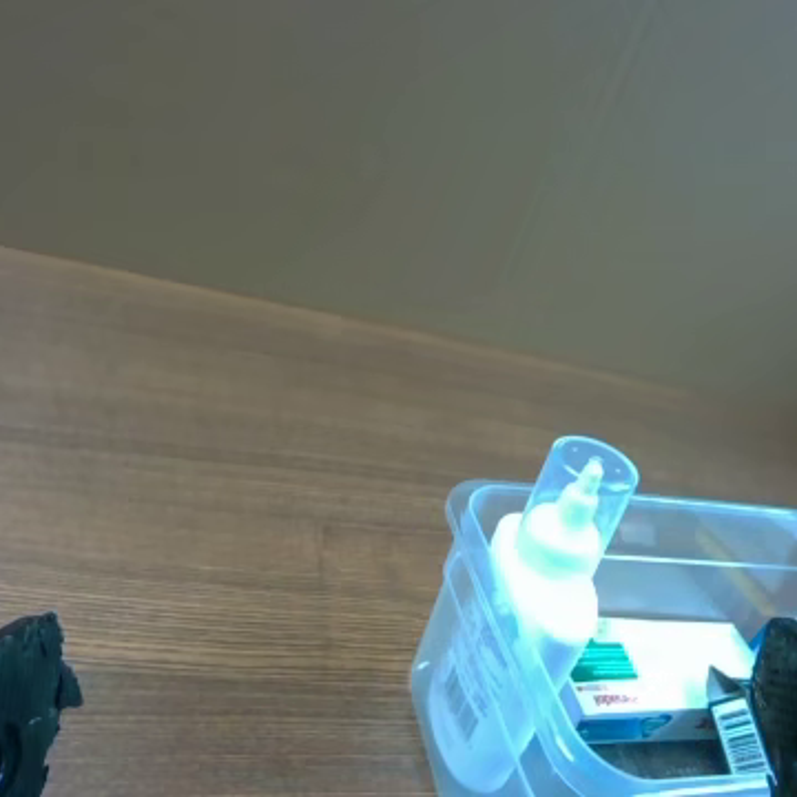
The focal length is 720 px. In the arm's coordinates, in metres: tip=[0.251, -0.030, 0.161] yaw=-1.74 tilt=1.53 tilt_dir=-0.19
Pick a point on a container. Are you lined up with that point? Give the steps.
Container: pixel (709, 561)
Where the gripper would land if lowered straight down: below the picture
Error right in the picture ≈ 0.182 m
Error up in the picture ≈ 0.195 m
Picture right, in the arm's axes = (cos(yaw), sin(yaw)) = (cos(-1.74), sin(-1.74)) = (-0.168, -0.986)
Picture up, in the arm's axes = (-sin(yaw), cos(yaw)) = (0.986, -0.168)
Move = error right * picture right + error up * picture up = 0.182 * (-0.168, -0.986) + 0.195 * (0.986, -0.168) = (0.162, -0.212) m
New position = tip + move = (0.251, -0.030) + (0.162, -0.212) = (0.413, -0.242) m
Length of the move = sqrt(0.162^2 + (-0.212)^2) = 0.267 m
Lined up (within 0.02 m)? 0.267 >= 0.02, so no
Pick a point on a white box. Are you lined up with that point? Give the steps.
White box: pixel (636, 694)
Where the gripper would land if lowered straight down: below the picture
Error right in the picture ≈ 0.146 m
Error up in the picture ≈ 0.140 m
Picture right, in the arm's axes = (cos(yaw), sin(yaw)) = (cos(-1.74), sin(-1.74)) = (-0.168, -0.986)
Picture up, in the arm's axes = (-sin(yaw), cos(yaw)) = (0.986, -0.168)
Move = error right * picture right + error up * picture up = 0.146 * (-0.168, -0.986) + 0.140 * (0.986, -0.168) = (0.114, -0.167) m
New position = tip + move = (0.251, -0.030) + (0.114, -0.167) = (0.365, -0.197) m
Length of the move = sqrt(0.114^2 + (-0.167)^2) = 0.202 m
Lined up (within 0.02 m)? 0.202 >= 0.02, so no
